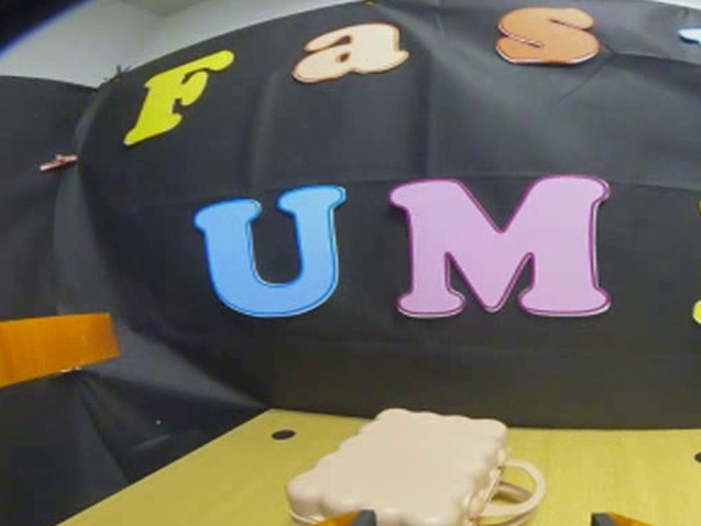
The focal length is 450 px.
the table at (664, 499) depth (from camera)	429 mm
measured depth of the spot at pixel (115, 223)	886 mm
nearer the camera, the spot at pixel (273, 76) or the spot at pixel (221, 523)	the spot at pixel (221, 523)
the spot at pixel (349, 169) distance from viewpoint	835 mm
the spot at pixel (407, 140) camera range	796 mm
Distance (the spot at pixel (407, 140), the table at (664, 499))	826 mm
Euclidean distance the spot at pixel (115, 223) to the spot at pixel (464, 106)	761 mm
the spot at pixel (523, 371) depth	727 mm
